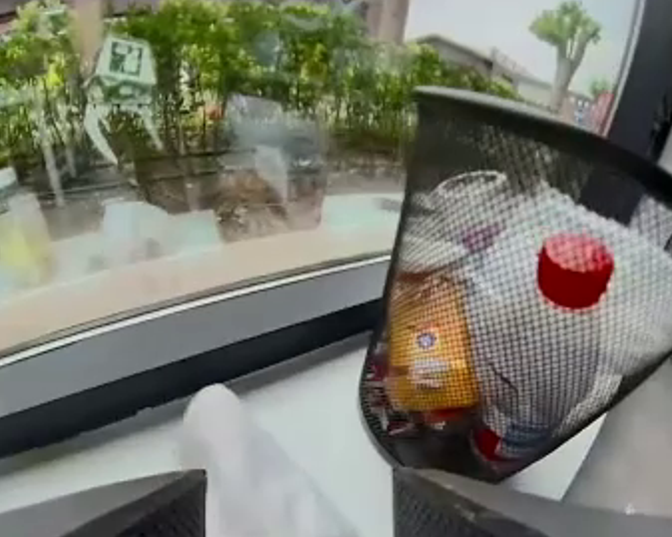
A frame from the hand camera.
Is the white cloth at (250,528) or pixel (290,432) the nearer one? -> Going with the white cloth at (250,528).
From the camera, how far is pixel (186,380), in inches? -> About 8.0 inches from the camera.
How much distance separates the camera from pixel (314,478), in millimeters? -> The depth is 180 millimeters.
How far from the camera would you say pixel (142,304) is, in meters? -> It's 0.223 meters away.
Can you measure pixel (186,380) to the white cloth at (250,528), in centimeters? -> The distance is about 12.0 centimeters.
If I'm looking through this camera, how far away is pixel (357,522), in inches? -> I'd estimate 6.2 inches.
